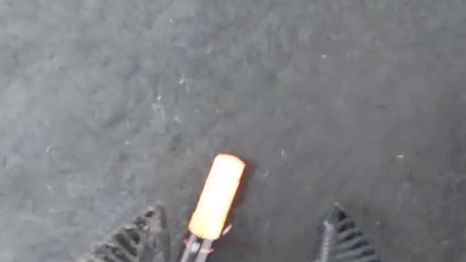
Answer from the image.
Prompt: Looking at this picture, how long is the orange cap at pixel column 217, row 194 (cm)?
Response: 2.9 cm

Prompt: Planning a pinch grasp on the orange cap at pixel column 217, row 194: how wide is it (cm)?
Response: 1.1 cm

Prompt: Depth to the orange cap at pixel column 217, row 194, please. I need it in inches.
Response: 5.3 in

